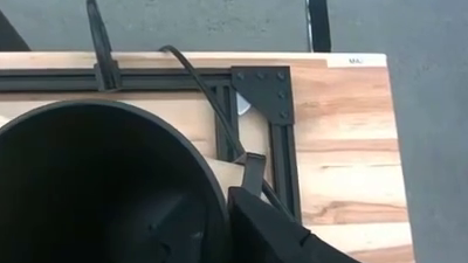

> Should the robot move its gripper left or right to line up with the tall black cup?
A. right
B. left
B.
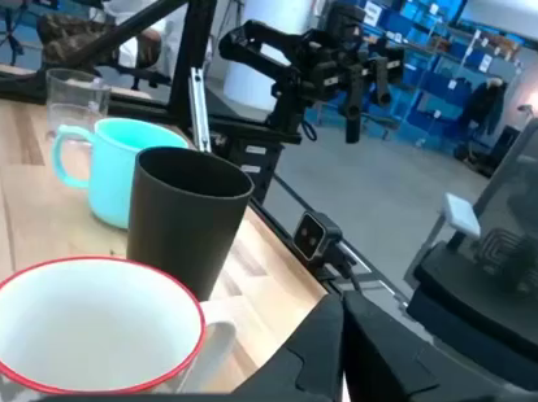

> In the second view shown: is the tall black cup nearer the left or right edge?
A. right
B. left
B.
